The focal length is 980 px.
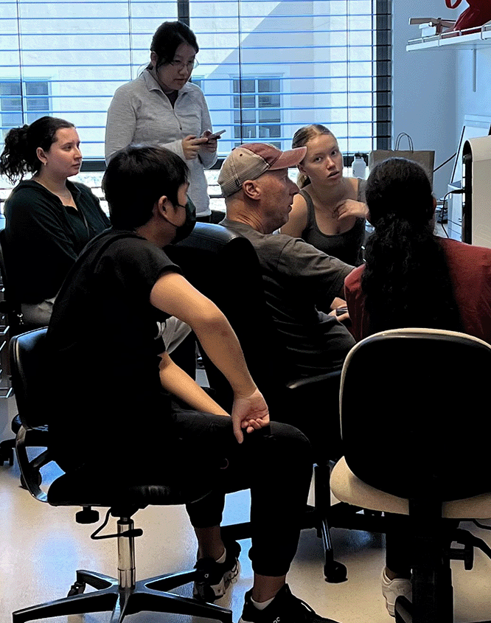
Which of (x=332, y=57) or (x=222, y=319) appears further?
(x=332, y=57)

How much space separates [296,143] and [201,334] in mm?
1389

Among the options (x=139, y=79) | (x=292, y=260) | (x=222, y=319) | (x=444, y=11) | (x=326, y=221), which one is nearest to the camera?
(x=222, y=319)

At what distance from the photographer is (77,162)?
3.63 meters

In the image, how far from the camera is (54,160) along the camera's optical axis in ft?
11.7

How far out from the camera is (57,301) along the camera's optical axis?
7.44 ft

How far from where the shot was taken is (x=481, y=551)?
9.62 ft

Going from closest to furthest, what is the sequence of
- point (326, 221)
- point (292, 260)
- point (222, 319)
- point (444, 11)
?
point (222, 319), point (292, 260), point (326, 221), point (444, 11)

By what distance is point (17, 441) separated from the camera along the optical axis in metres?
2.36

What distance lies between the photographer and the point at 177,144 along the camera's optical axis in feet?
12.3

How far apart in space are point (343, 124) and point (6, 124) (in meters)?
1.77

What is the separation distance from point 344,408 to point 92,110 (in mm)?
3559

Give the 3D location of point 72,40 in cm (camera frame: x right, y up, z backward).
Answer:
(-89, 140, -508)

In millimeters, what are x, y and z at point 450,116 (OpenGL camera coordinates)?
(1057, 1006, -5067)

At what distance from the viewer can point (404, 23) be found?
505 cm

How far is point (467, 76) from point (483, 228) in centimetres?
179

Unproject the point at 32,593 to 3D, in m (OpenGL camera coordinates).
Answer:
(-0.58, -0.77, -2.69)

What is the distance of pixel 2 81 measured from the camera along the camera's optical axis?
16.7ft

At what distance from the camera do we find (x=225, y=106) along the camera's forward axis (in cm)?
517

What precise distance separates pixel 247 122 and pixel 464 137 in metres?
1.20

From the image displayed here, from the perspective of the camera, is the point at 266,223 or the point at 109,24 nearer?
the point at 266,223

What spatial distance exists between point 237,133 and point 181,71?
1364mm
